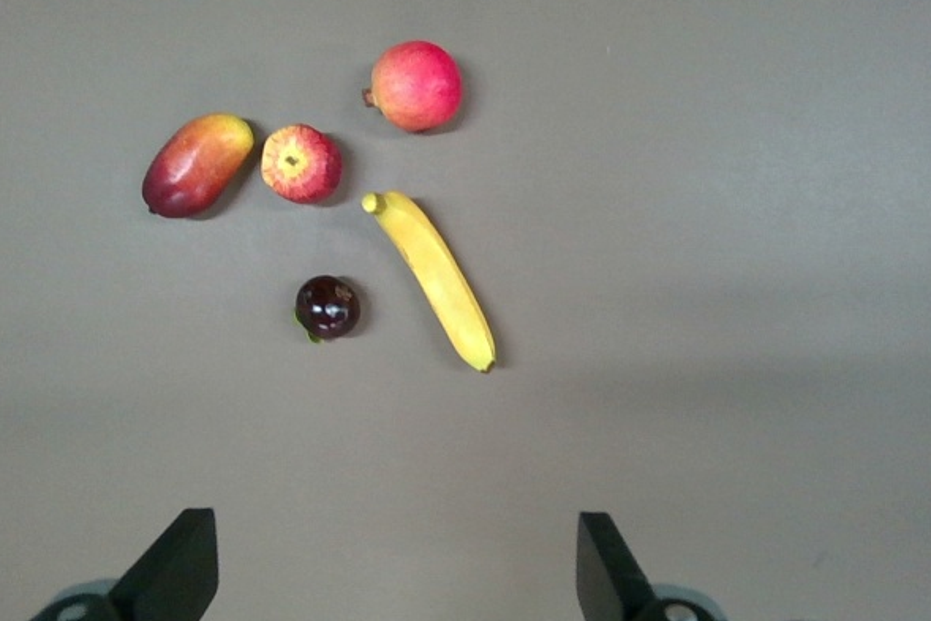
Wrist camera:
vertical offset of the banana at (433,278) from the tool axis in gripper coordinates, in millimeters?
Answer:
58mm up
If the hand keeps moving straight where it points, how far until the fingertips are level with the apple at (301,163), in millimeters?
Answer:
386mm
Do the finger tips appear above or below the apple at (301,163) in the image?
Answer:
below
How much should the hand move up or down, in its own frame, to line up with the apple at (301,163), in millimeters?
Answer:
159mm up
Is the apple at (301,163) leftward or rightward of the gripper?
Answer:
left
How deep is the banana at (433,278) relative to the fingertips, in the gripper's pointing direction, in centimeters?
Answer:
39.1cm
